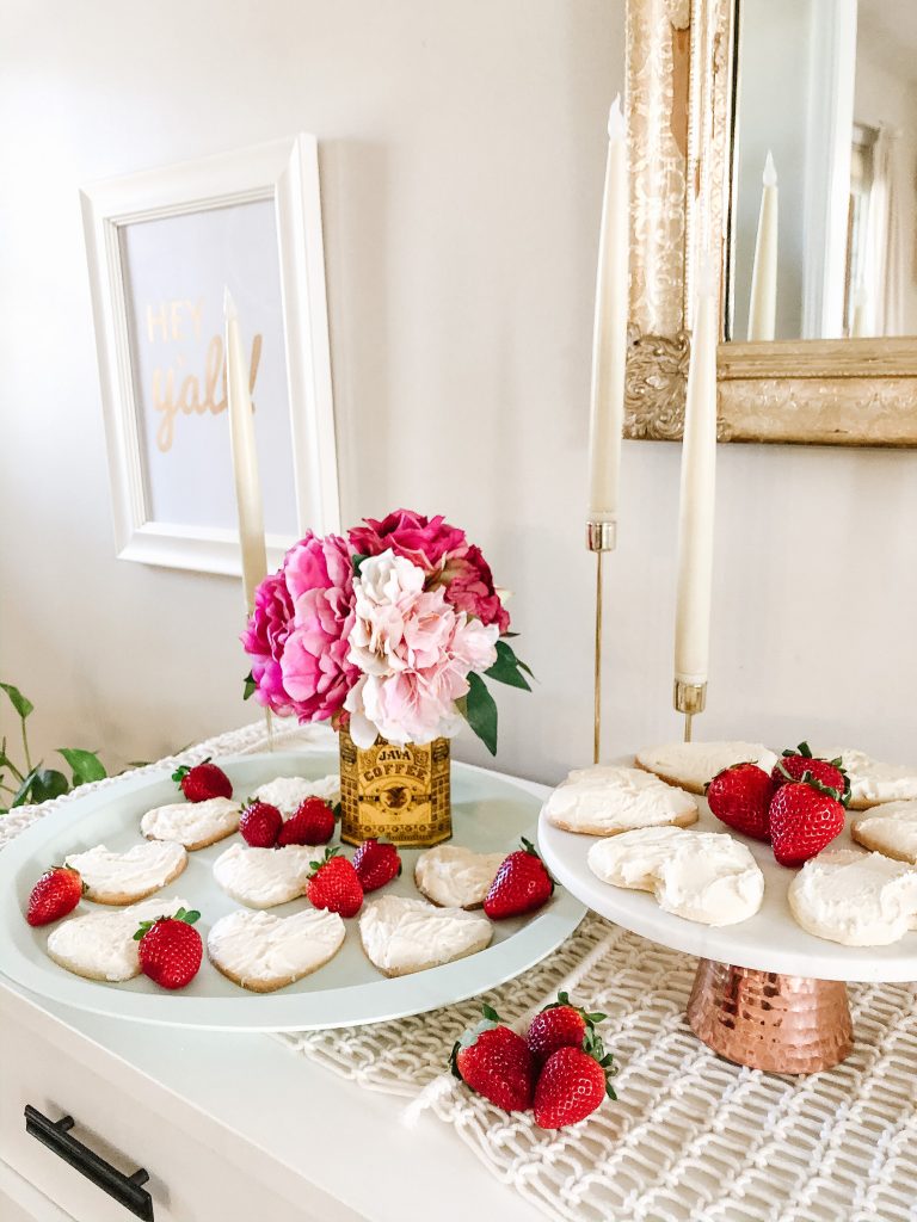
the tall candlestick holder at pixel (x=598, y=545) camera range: 33.6 in
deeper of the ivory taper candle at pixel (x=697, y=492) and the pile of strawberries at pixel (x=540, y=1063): the ivory taper candle
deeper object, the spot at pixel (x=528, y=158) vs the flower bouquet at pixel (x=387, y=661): the spot at pixel (x=528, y=158)
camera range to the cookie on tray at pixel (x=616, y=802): 29.8 in
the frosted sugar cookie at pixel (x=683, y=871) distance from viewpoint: 26.5 in
